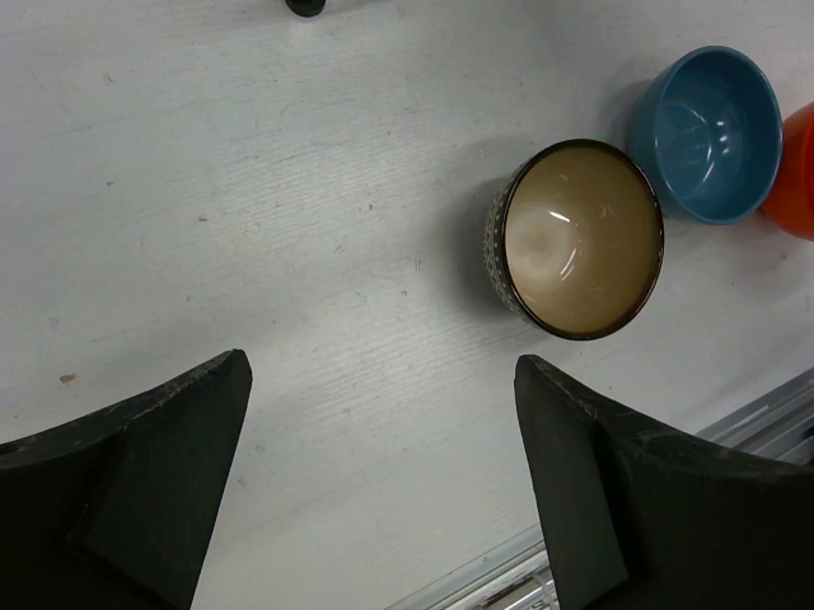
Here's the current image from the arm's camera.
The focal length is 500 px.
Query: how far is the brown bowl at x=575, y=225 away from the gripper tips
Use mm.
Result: 225 millimeters
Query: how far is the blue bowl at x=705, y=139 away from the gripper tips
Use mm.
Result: 353 millimeters
